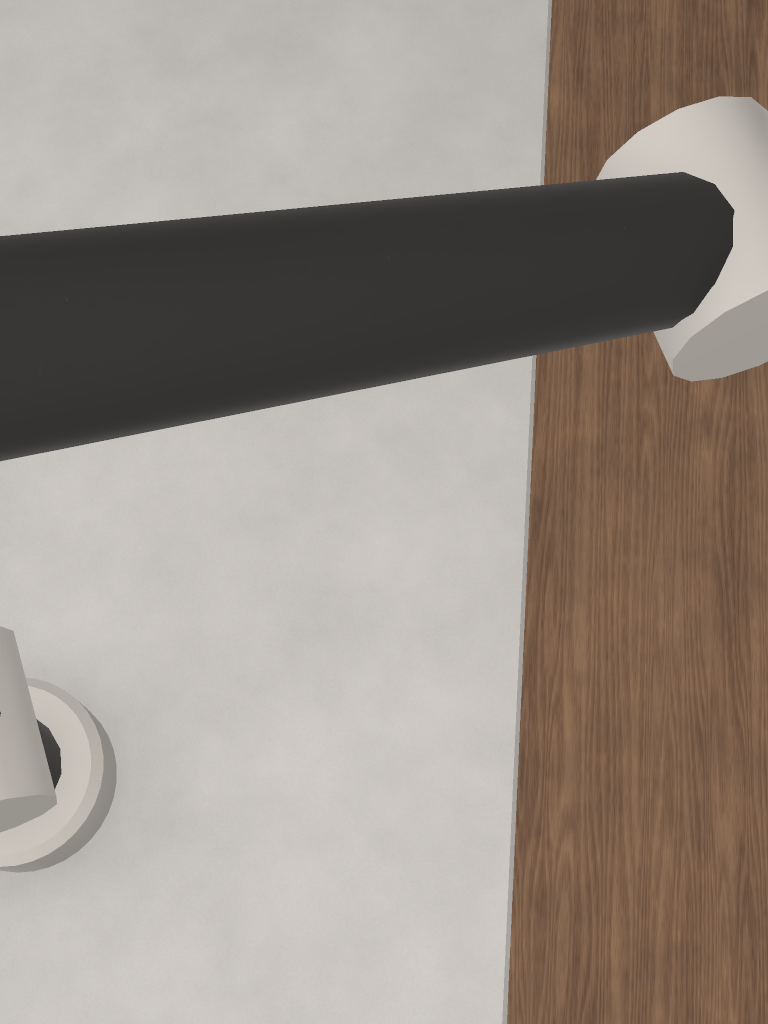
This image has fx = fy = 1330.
<question>Pixel (748, 933) and pixel (262, 482): which is further from the camera?</question>
<answer>pixel (748, 933)</answer>
<question>Tell me: pixel (328, 771) or pixel (607, 102), which is nearer the camera?</question>
<answer>pixel (328, 771)</answer>
<question>How far is pixel (374, 584) located from pixel (262, 482)? In centimetres, please. Number only.</question>
<answer>6.9</answer>
<question>For this image, determine the depth of pixel (459, 380). In centimetres, please. Number only.</question>
<answer>60.8</answer>
<question>Checking: how far is pixel (99, 570) from my camera right now? In centimetres, please. Number only.</question>
<answer>57.8</answer>
<question>Looking at this photo, what's the depth of pixel (374, 584)? In centimetres, please. Number only.</question>
<answer>57.5</answer>
<question>How far from pixel (99, 570) is pixel (328, 771)? In centimetres, please. Number only.</question>
<answer>13.3</answer>
